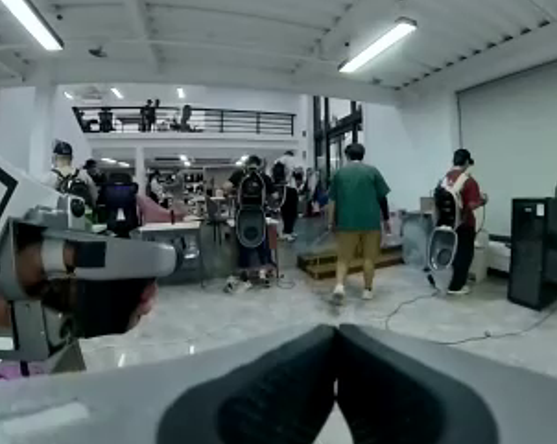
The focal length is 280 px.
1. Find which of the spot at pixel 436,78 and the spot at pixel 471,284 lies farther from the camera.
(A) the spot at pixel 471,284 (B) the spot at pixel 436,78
(B) the spot at pixel 436,78
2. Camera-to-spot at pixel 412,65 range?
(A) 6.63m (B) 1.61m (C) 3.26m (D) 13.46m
(C) 3.26m
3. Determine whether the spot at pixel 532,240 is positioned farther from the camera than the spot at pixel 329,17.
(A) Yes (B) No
(B) No
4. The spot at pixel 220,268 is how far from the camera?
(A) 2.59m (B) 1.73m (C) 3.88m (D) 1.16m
(C) 3.88m
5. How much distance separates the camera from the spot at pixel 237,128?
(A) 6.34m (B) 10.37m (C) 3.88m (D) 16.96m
(A) 6.34m
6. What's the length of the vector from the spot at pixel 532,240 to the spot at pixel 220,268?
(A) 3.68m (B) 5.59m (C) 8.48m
(A) 3.68m
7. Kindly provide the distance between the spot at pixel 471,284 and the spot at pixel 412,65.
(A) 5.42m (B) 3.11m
(B) 3.11m
